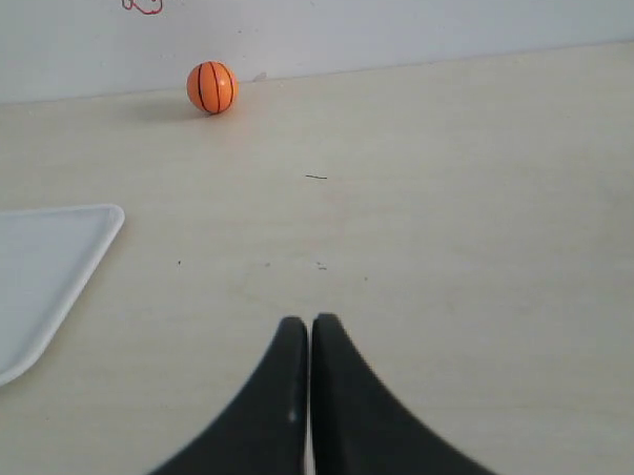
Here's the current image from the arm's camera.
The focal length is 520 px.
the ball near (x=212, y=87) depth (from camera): 60 cm
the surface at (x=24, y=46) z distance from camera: 71 cm
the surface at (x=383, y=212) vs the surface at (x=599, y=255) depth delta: 7 cm
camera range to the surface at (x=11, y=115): 73 cm
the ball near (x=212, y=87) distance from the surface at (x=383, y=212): 29 cm
